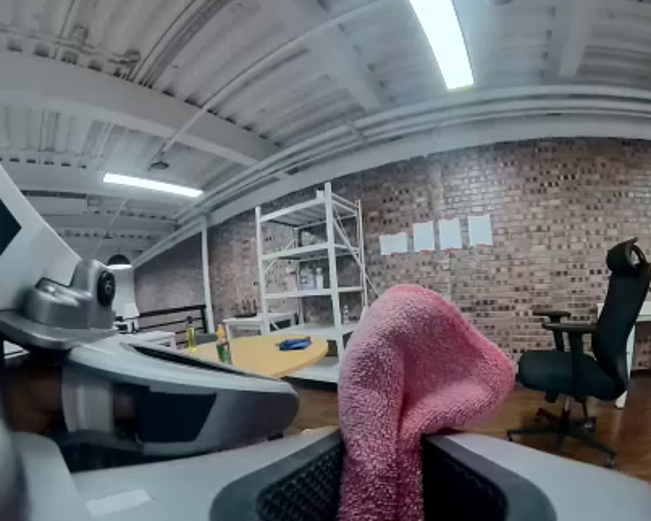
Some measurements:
Distance of pixel <162, 284> from the lens?
1. 27.31 m
2. 2.74 m
3. 12.70 m
4. 5.90 m

4

Where along the depth axis is pixel <215, 202>, counting from the camera?
1. 1.68 m
2. 6.24 m
3. 4.03 m
4. 2.60 m

3

From this vantage point, how far off is pixel <551, 302>?
1. 1.56 m
2. 2.20 m

1

Need to know if pixel <480, 207> is further from the camera than pixel <357, 207>.
1. No
2. Yes

1

What's the depth to pixel <583, 157>?
1. 1.45 m
2. 2.72 m
3. 0.77 m
4. 0.41 m

1

How far off is pixel <394, 336> from whoever took this picture?
1. 0.06 m
2. 0.09 m

2

how far pixel <394, 336> from pixel <551, 302>
1. 1.68 m
2. 2.47 m
3. 1.14 m

2

